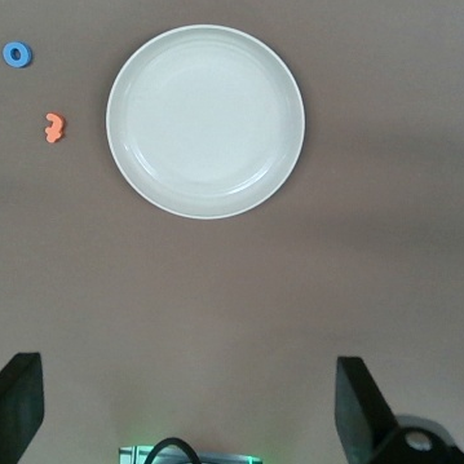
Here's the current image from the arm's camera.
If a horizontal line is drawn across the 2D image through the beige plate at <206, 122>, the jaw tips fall below it.
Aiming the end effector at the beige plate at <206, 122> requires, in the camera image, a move up.
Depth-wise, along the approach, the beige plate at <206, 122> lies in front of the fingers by 14.6 inches.
